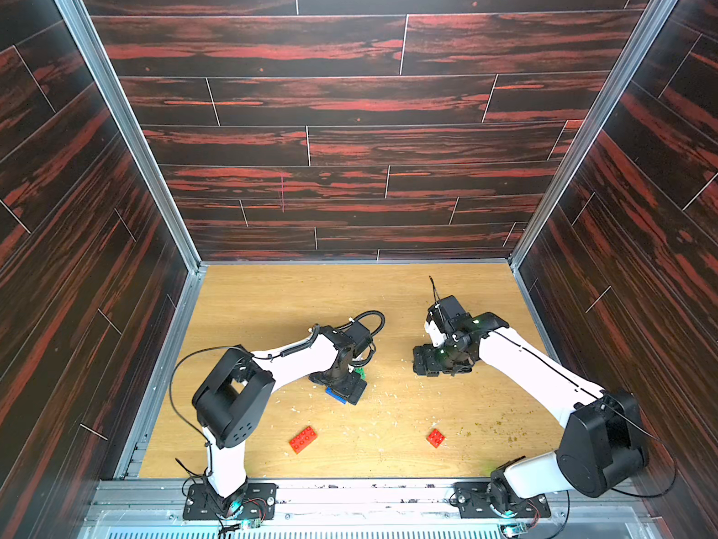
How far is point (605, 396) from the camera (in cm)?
44.9
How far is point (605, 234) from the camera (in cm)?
83.4
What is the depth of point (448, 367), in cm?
74.5
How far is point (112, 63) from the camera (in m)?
0.772
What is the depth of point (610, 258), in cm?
81.7
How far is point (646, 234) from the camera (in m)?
0.718
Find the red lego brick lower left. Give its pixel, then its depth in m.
(305, 438), 0.829 m
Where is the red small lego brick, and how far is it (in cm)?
(436, 438), 82.6 cm
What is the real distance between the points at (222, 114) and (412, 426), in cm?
93.1
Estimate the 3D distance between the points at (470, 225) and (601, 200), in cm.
35.8
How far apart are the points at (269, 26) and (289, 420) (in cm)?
90.7
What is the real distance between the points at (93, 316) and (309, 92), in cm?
72.3
